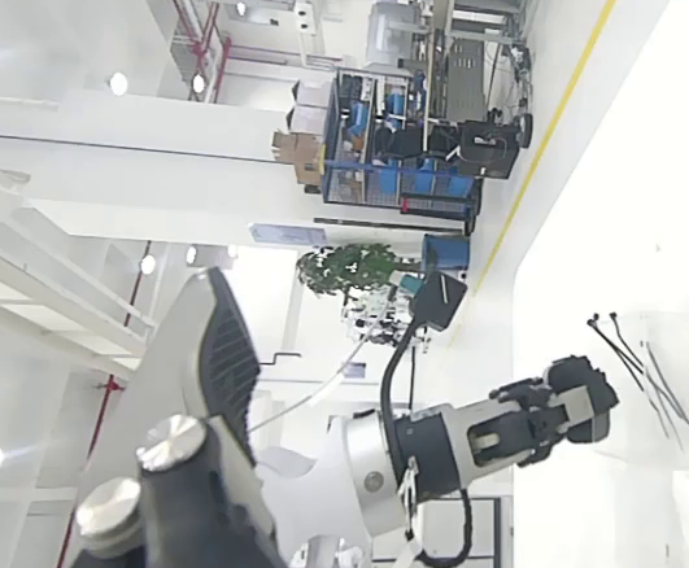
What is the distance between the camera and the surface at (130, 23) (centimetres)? 658.5cm
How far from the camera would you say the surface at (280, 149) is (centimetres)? 538.2cm
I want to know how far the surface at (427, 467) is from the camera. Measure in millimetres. 376mm
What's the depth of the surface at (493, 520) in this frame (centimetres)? 379.5cm
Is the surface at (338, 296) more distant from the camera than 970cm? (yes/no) No
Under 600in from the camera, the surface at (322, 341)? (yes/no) Yes
